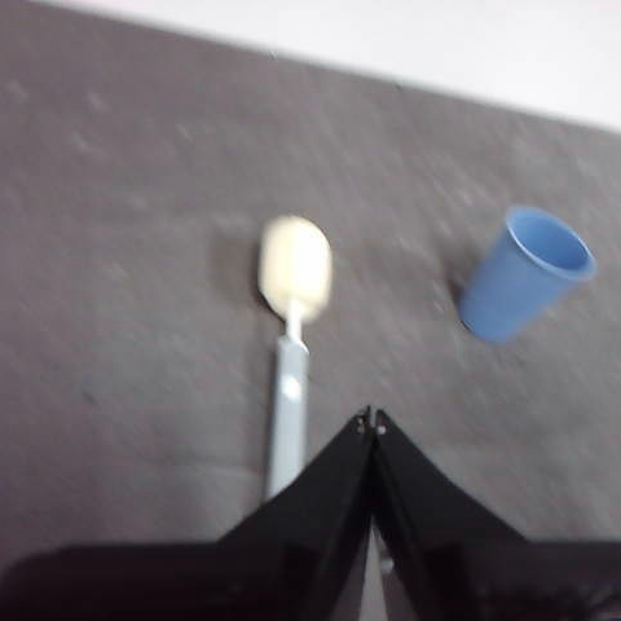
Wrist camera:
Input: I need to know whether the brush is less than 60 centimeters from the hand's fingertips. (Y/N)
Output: Y
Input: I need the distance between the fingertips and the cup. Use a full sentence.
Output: Right now, the cup is 36.5 centimeters from the gripper tips.
